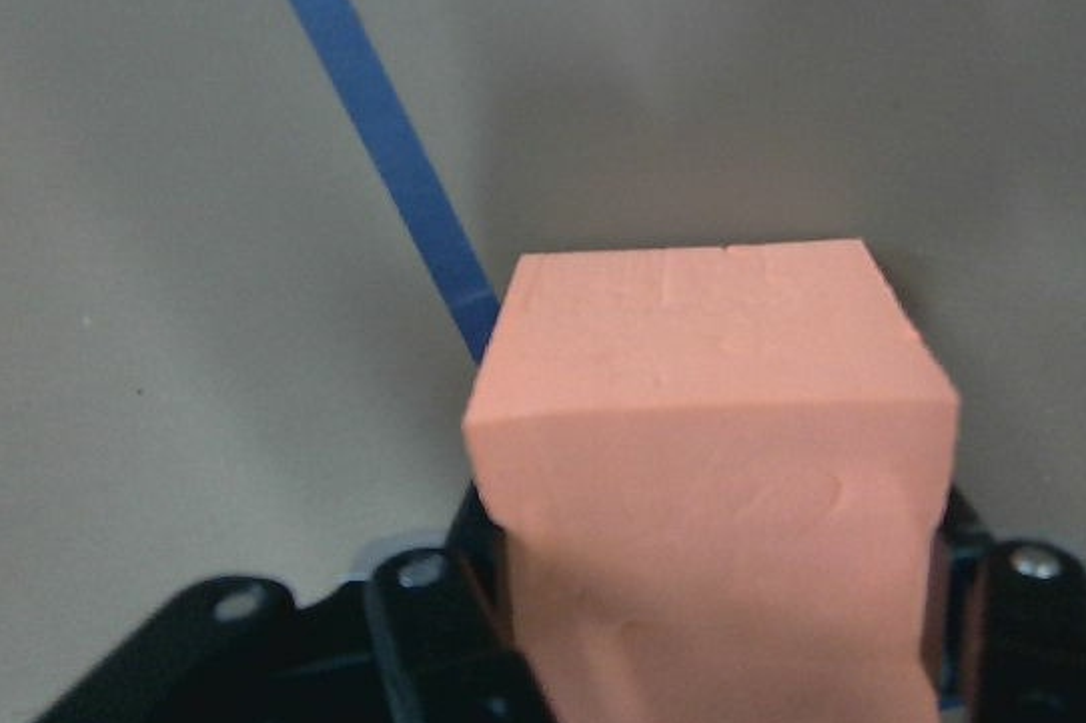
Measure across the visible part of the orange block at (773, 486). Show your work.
Real size ≈ 6.1 cm
Edge pixels: (477, 486), (946, 486)
Size in the image = 946 - 477 = 469 px
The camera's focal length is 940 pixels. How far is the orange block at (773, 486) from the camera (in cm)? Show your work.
Distance = focal length · real size / size in the image = 940 · 6.1 / 469 = 12.2 cm
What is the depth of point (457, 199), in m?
0.172
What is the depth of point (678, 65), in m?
0.161
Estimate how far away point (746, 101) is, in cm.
16.3
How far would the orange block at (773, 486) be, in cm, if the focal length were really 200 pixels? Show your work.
Distance = focal length · real size / size in the image = 200 · 6.1 / 469 = 2.6 cm
